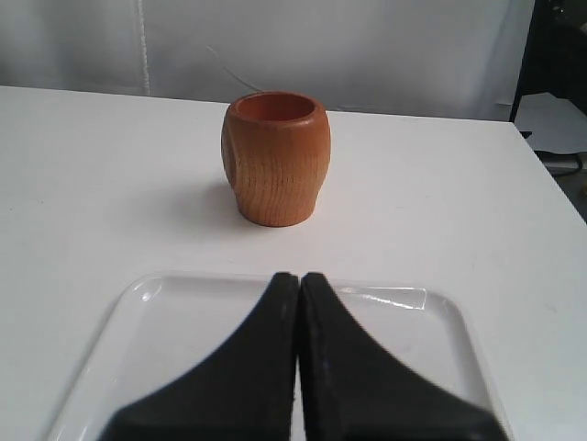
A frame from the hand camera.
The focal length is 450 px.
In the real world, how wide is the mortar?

100 millimeters

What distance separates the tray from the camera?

349 millimeters

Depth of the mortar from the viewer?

390 millimeters

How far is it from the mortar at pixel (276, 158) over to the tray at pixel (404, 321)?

168 millimeters

